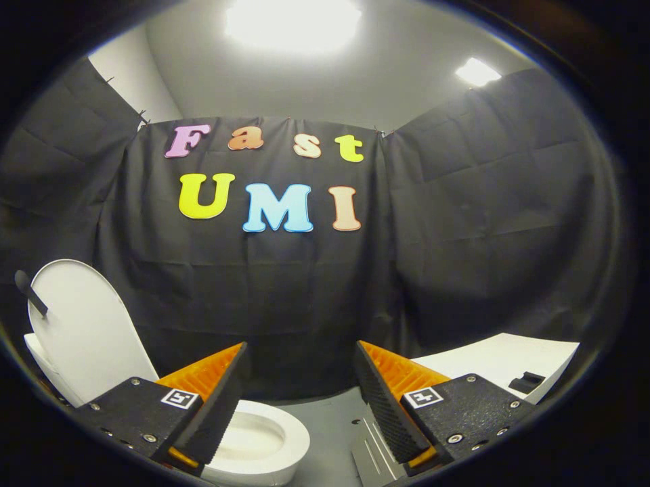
From where the camera stands, is the spot at <374, 222> or the spot at <386, 111> closer? Reply in plain English.
Between the spot at <374, 222> and the spot at <386, 111>, the one more in the foreground is the spot at <374, 222>.

Distance, the spot at <384, 182> to the spot at <404, 332>? A rough figure will do. Reply in plain English.
The distance separating the spot at <384, 182> and the spot at <404, 332> is roughly 40 in.

distance from the spot at <123, 293> to the spot at <408, 189>? A rough figure will do. Reply in plain English.
Measured in 3D, the distance from the spot at <123, 293> to the spot at <408, 189> is 66 in.

What's the depth to the spot at <408, 189>? A rough figure will do. Reply in plain English.
The distance between the camera and the spot at <408, 189> comes out to 47 in.

How far is the spot at <384, 182> from me, looking through this camera? A rough figure will do. Reply in plain English.
The image puts the spot at <384, 182> at a depth of 52 in.

Compare the depth of the spot at <475, 245> and the spot at <404, 332>; which is closer to the camera? Reply in plain English.
Of the spot at <475, 245> and the spot at <404, 332>, nearest the camera position is the spot at <475, 245>.

depth from camera for the spot at <123, 293>
A rough figure will do. Reply in plain English.
As far as I can tell, the spot at <123, 293> is 29 in from the camera.

Next, the distance between the spot at <374, 222> and the spot at <386, 111>. A rough figure will do. Reply in plain English.
Straight-line distance, the spot at <374, 222> to the spot at <386, 111>: 73 in.

